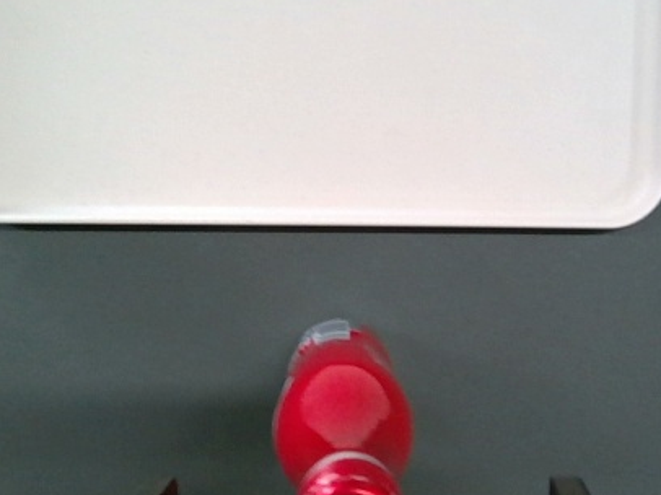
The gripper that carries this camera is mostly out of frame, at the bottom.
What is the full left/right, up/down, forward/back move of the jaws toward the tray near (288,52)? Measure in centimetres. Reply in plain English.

You'd move 4.6 centimetres left, 14.3 centimetres up and 18.2 centimetres forward.

